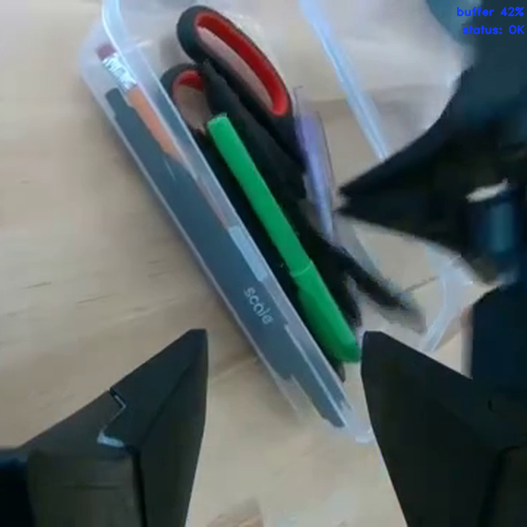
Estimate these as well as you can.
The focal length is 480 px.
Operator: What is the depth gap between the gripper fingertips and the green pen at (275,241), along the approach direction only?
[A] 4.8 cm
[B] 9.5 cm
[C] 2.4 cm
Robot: [B] 9.5 cm
